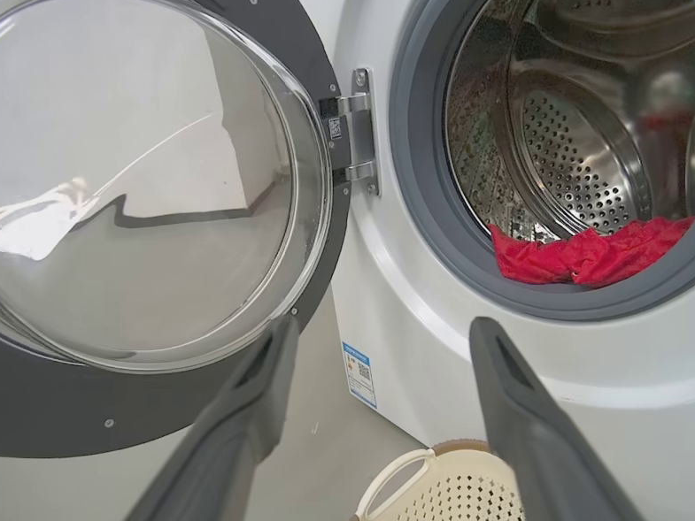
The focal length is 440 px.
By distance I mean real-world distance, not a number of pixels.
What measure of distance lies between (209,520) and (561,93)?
79.7 centimetres

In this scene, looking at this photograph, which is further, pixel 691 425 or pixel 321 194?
pixel 321 194

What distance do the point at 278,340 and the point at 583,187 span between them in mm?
758

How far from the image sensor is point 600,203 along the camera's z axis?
2.299 ft

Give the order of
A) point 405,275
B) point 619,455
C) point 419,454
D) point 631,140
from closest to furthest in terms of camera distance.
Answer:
point 619,455 < point 419,454 < point 405,275 < point 631,140

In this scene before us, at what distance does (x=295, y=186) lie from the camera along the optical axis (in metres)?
0.48

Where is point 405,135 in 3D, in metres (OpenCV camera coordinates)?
(0.063, -0.135, 0.484)

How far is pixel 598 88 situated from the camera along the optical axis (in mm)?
652

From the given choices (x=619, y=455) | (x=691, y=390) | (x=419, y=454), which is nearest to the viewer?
(x=691, y=390)

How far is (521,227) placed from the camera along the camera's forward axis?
0.74m

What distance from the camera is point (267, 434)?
8.3 cm

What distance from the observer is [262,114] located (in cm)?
44.4

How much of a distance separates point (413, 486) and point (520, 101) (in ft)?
2.12

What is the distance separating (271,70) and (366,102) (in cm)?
11.7

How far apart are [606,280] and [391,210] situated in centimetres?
25.0

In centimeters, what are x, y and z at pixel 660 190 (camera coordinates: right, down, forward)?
(45.8, -10.3, 61.9)

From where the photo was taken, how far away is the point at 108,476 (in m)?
0.69

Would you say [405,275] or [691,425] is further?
[405,275]

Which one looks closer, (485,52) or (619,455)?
(619,455)

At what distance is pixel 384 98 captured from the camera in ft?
1.61

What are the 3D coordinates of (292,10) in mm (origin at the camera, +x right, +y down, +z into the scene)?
(-54, -242, 441)

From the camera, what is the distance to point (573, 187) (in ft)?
2.41

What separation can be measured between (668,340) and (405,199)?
0.30 meters
